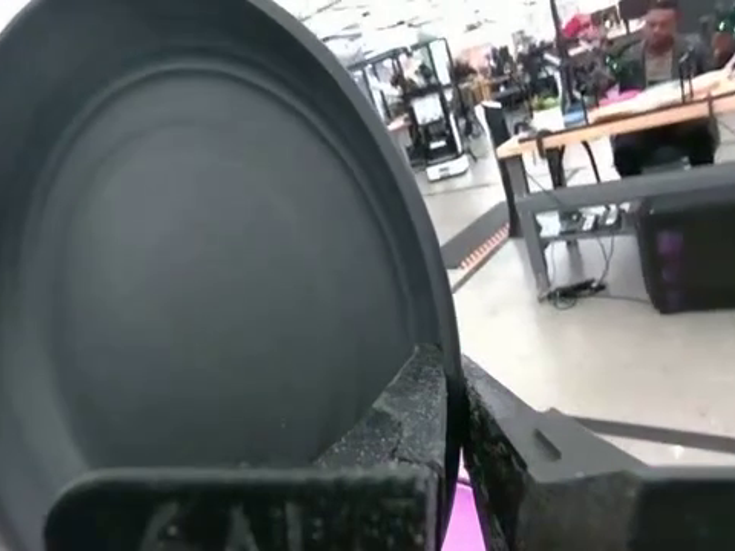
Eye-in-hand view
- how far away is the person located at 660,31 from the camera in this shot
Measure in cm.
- Relative to the camera, the person located at 660,31 sits at a depth of 209.9 centimeters.
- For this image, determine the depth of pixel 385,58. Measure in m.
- Pixel 385,58 lies at roughly 4.785 meters from the camera.
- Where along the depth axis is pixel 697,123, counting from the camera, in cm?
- Relative to the camera, pixel 697,123 sits at a depth of 215.3 centimeters.
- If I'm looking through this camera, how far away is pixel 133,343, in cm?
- The range from the camera to pixel 133,343 is 16.3 centimeters.
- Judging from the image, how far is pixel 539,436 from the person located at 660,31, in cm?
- The 3D distance between pixel 539,436 and the person located at 660,31 comes to 262.8 centimeters.
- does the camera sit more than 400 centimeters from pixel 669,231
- no
